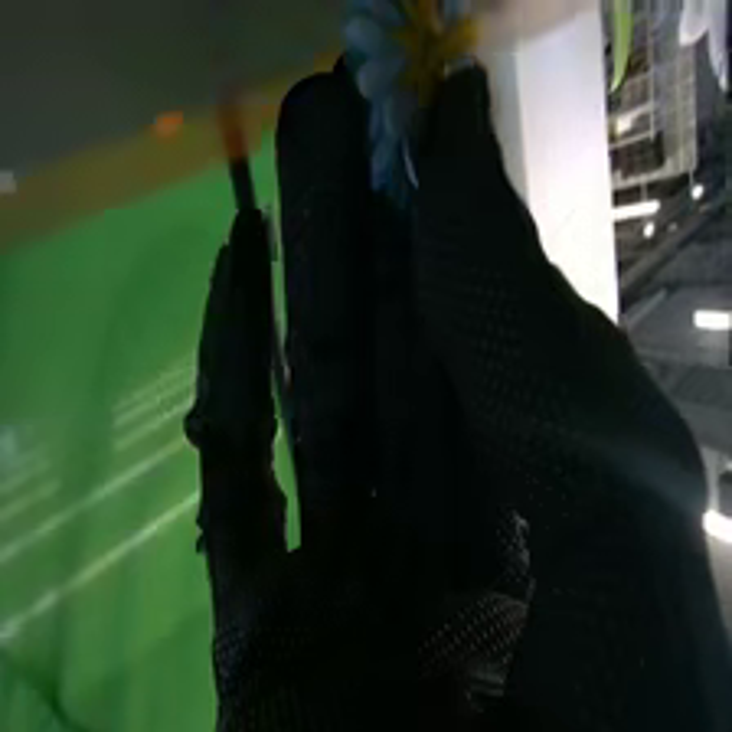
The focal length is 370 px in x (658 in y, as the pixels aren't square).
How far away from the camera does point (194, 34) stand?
0.170 m

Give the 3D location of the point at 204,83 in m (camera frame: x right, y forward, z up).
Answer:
(-0.096, 0.213, 0.092)

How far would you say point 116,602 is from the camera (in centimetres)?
109.7

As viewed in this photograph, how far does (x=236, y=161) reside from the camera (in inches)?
15.12

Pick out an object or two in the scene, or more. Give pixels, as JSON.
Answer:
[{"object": "blue flower", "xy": [387, 89]}]

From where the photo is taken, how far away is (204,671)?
4.065 feet

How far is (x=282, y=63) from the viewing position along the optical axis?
0.773ft

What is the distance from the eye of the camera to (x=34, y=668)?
1015 mm

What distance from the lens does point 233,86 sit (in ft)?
0.769

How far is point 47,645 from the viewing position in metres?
1.025
